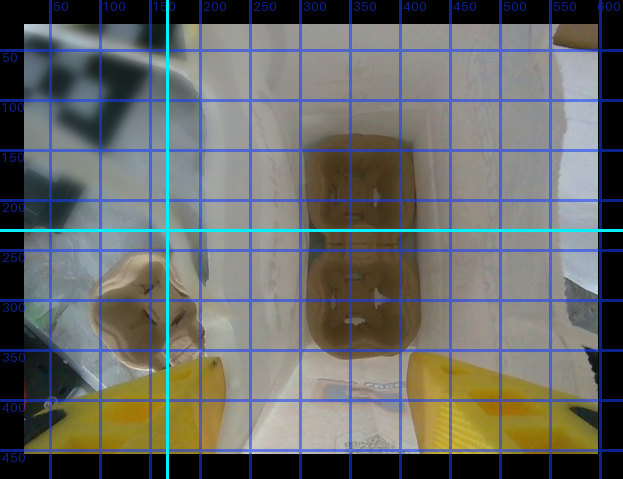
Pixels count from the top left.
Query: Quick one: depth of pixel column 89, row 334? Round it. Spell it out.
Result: forty centimetres
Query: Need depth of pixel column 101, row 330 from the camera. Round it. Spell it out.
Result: thirty-three centimetres
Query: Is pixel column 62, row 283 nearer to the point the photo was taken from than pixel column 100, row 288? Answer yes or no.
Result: no
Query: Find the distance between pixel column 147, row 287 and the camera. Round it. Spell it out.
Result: thirty-seven centimetres
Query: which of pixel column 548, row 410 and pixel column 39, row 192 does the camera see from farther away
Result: pixel column 39, row 192
